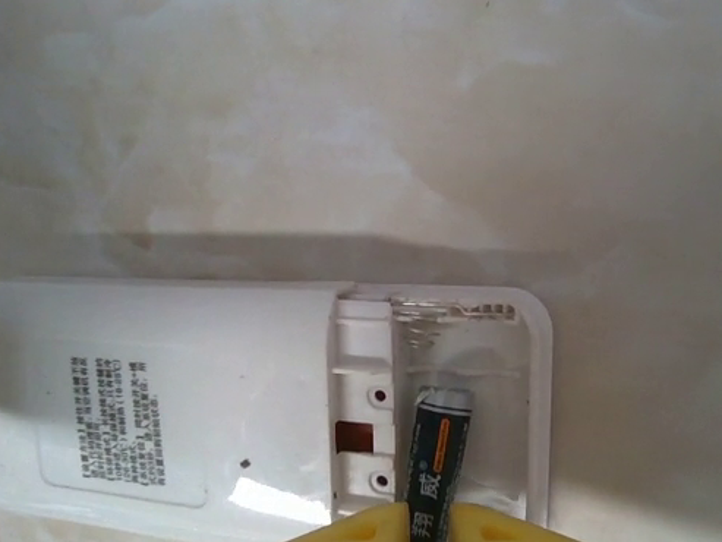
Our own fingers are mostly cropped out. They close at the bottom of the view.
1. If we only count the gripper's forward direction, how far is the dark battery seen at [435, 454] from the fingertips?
0.4 inches.
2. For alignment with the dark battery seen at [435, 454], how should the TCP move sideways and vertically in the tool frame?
0.0 inches to the right / 0.3 inches up.
